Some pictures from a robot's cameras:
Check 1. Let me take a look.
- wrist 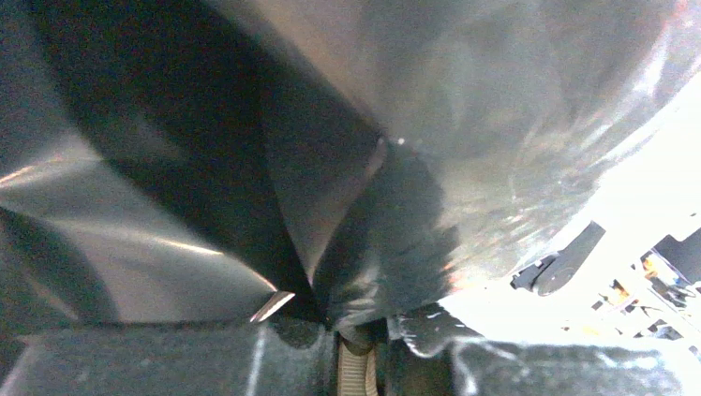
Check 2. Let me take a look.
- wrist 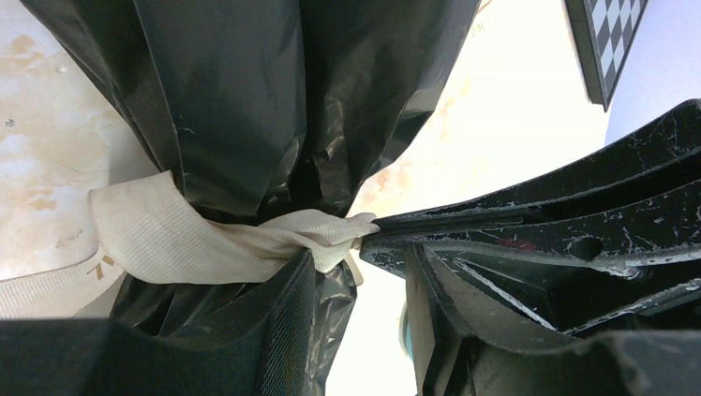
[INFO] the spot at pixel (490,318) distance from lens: 79mm
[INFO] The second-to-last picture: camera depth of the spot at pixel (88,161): 91mm
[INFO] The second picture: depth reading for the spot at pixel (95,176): 158mm
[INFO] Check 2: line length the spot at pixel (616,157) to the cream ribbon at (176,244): 143mm
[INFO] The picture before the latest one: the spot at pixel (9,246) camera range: 96mm
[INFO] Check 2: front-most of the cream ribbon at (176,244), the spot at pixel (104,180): the cream ribbon at (176,244)
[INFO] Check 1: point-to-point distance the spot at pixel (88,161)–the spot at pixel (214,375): 80mm
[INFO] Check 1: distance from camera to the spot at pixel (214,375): 31mm
